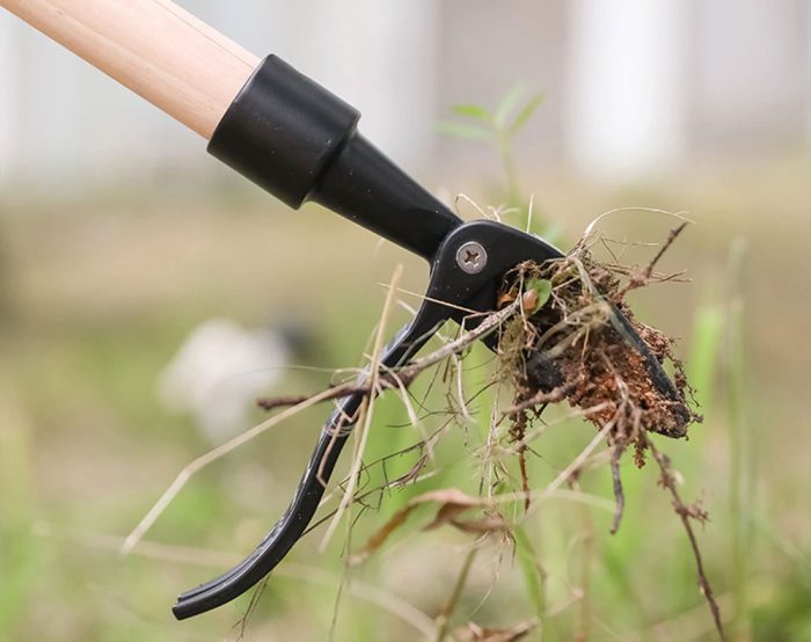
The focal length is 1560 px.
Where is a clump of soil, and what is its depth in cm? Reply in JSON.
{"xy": [590, 352], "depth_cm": 49.9}
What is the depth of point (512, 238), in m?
0.506
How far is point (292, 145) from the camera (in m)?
0.497
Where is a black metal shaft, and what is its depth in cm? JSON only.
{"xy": [324, 158], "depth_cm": 49.9}
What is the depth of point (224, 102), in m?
0.498
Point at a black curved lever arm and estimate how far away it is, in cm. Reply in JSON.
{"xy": [308, 479], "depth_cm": 49.0}
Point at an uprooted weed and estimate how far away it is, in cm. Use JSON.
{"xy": [539, 369], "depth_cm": 50.4}
